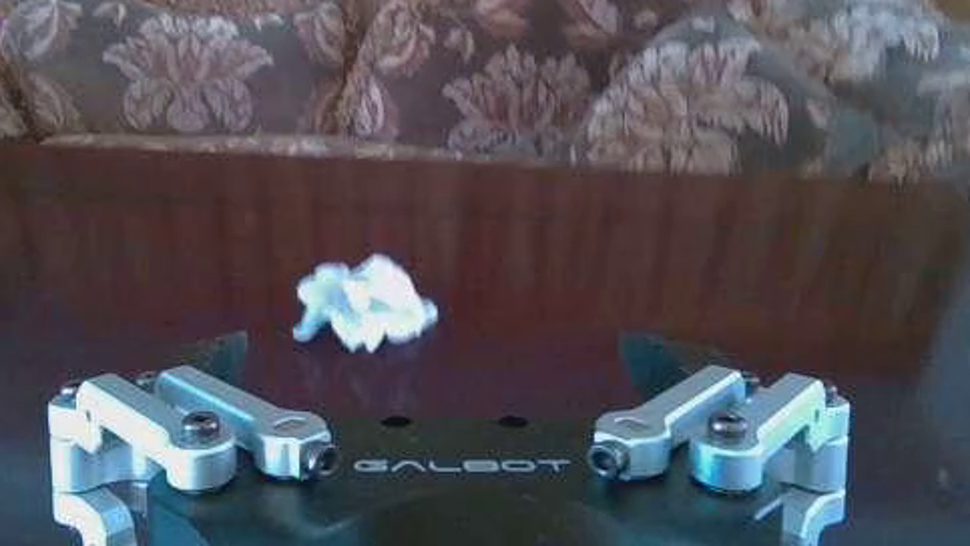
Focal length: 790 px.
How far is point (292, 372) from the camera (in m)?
0.368
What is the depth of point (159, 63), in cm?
150.5
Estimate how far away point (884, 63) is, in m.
0.988
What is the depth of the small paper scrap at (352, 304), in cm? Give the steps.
Real size ≈ 6.6 cm
Endpoints: (302, 304), (432, 304)
Size in pixels = 432 − 302 = 130 px
Depth = focal length × real size ÷ size in pixels = 790 × 6.6 ÷ 130 = 40.1 cm
